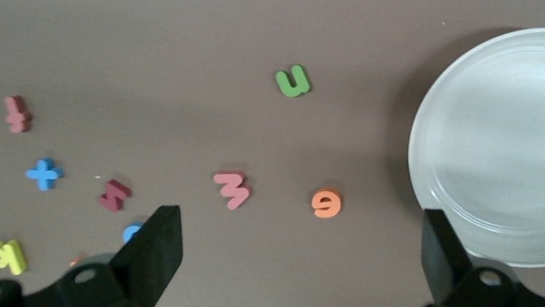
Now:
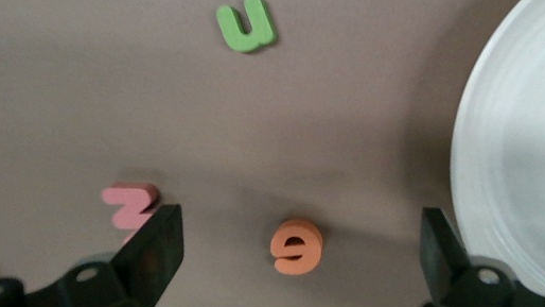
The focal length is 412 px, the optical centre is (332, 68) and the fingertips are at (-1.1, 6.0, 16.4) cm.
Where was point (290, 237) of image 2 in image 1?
[323, 197]
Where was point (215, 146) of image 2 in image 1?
[277, 148]
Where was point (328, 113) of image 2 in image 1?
[341, 130]
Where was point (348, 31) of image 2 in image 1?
[351, 84]
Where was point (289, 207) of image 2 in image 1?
[322, 180]
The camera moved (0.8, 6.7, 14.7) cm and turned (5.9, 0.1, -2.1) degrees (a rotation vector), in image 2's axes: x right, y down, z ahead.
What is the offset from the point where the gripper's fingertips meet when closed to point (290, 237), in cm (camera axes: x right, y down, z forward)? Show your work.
Match in image 1: (323, 197)
Lens distortion: small
Corrected for the turn = (323, 197) rotated by (-5.9, -0.1, 2.1) degrees = (316, 245)
Parallax in x = 316 - 290 = 26 px
Pixels from centre = 316 - 332 = -16 px
Depth = (focal length · move right - pixels from centre · move ahead) / parallax = (412 · 0.8 - (-16) · 14.7) / 26 = (329.6 - (-235.2)) / 26 = 564.8 / 26 = 21.7 cm
Right of the camera = (x - centre x) · depth / focal length = (290 - 332) · 21.7 / 412 = -2.2 cm
Down from the camera = (y - centre y) · depth / focal length = (237 - 68) · 21.7 / 412 = 8.9 cm
Offset = (right, down, depth) - fingertips = (-2.2, 8.9, 21.7) - (-1.1, 6.0, 16.4) = (-1.1, 2.9, 5.3) cm
Between the fingers? no
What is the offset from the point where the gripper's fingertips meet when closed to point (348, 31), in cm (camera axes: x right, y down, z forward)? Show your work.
Match in image 1: (351, 84)
Lens distortion: small
Corrected for the turn = (351, 84) rotated by (-5.9, -0.1, 2.1) degrees = (349, 127)
Parallax in y = 127 - 31 = 96 px
Pixels from centre = 127 - 68 = 59 px
Depth = (focal length · move down - pixels from centre · move ahead) / parallax = (412 · 6.7 - 59 · 14.7) / 96 = (2760.4 - 867.3) / 96 = 1893.1 / 96 = 19.7 cm
Right of the camera = (x - centre x) · depth / focal length = (348 - 332) · 19.7 / 412 = 0.8 cm
Down from the camera = (y - centre y) · depth / focal length = (31 - 68) · 19.7 / 412 = -1.8 cm
Offset = (right, down, depth) - fingertips = (0.8, -1.8, 19.7) - (-1.1, 6.0, 16.4) = (1.9, -7.8, 3.3) cm
Between the fingers? no
